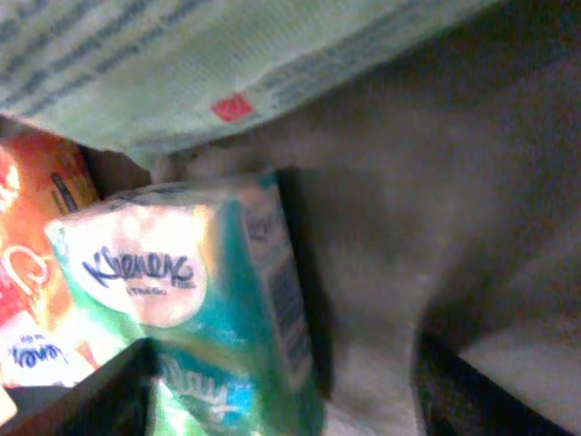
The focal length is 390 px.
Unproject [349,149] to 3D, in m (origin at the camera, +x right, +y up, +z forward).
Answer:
(0.013, 0.015, 0.089)

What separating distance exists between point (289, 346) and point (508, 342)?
0.050m

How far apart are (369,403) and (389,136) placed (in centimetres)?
7.5

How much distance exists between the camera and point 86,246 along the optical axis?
8.9 cm

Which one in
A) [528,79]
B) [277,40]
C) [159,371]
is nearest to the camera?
[277,40]

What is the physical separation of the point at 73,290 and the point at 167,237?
0.117ft

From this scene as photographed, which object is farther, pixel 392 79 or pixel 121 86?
pixel 392 79

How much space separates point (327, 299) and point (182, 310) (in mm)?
39

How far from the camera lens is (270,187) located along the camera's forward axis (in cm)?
9.1

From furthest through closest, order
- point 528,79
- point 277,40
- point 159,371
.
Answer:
point 159,371
point 528,79
point 277,40

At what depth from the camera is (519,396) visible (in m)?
0.093

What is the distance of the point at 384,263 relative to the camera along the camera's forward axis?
0.095 meters

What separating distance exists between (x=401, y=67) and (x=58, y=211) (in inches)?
3.68

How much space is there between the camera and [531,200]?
0.079m

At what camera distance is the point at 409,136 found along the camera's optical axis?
0.272 feet

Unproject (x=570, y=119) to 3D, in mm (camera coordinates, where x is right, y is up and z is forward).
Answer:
(51, 18, 72)

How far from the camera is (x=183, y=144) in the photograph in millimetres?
76

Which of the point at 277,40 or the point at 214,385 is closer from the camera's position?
the point at 277,40

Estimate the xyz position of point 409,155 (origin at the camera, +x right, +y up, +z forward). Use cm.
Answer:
(2.5, 1.3, 8.4)

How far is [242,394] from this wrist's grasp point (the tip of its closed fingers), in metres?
0.013

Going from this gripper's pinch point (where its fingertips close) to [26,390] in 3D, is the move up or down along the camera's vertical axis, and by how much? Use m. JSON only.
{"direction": "down", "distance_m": 0.030}

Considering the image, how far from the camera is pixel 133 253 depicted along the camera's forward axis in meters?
0.084

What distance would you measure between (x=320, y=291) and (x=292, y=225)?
0.019 m

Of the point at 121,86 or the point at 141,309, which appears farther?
the point at 141,309

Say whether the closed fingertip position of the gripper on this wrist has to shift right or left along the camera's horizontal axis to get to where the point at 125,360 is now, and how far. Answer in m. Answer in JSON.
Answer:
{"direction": "left", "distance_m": 0.032}

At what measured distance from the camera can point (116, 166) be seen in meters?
0.114

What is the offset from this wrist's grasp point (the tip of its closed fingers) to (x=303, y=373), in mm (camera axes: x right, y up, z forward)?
(5, -5, 3)
